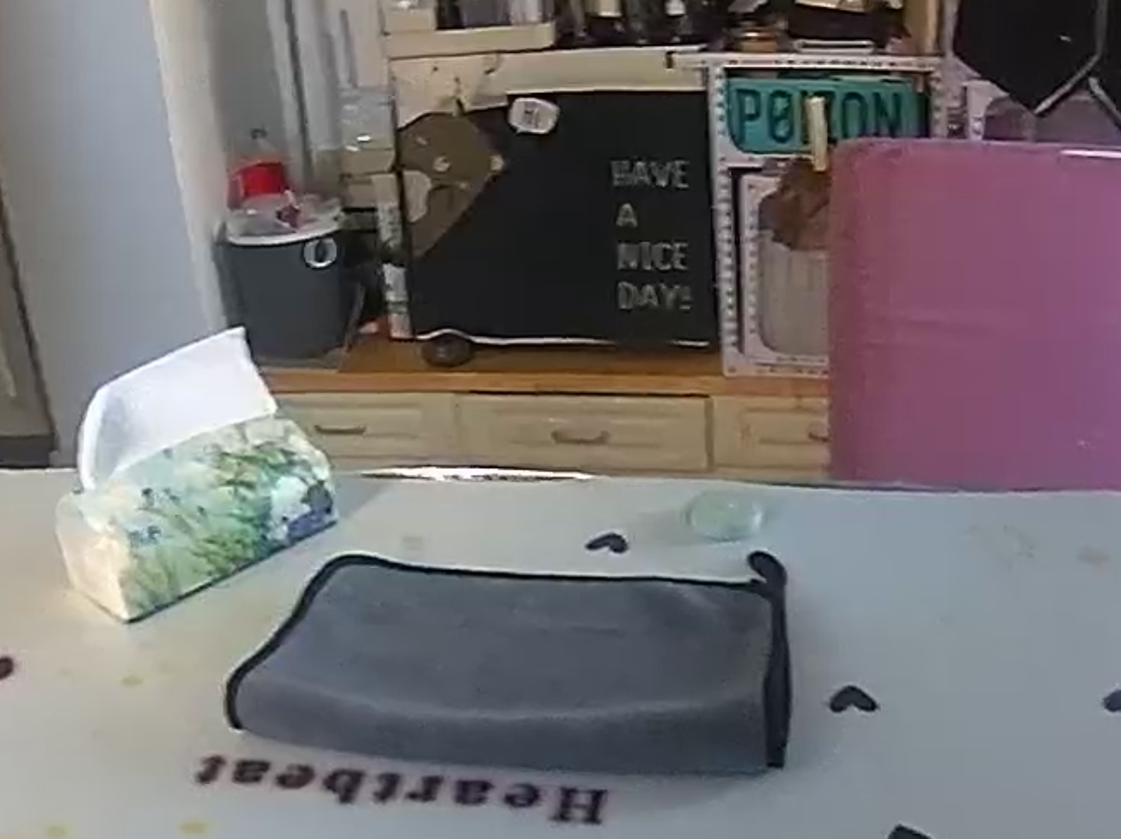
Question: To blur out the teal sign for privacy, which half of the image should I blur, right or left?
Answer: Right

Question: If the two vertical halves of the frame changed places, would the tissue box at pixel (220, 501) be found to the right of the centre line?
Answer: Yes

